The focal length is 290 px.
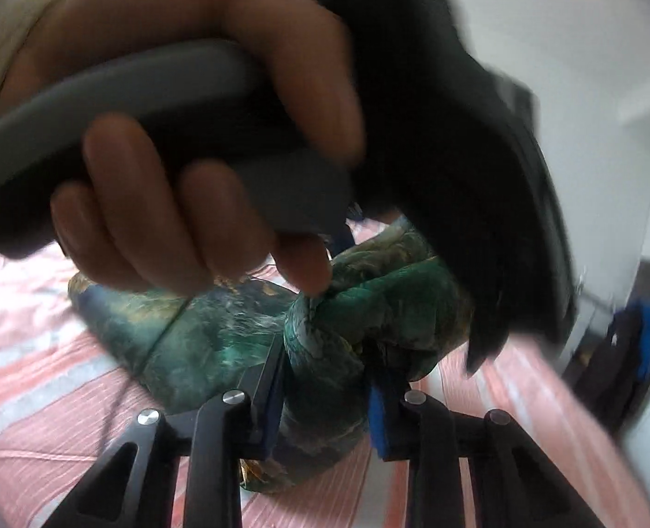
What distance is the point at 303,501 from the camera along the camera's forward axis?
7.34 inches

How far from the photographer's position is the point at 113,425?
17.8cm

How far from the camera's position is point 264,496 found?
0.18m

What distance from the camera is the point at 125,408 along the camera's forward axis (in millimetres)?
205

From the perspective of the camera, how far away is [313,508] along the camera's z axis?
18.1 cm

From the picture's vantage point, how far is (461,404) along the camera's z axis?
38.9cm

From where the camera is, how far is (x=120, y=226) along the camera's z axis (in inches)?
2.46

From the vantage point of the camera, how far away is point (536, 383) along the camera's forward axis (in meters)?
0.48

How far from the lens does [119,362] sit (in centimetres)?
25.1

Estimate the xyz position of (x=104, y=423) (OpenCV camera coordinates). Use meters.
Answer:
(-0.205, 0.149, 0.174)

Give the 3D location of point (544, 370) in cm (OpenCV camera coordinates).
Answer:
(59.0, 28.1, 55.3)
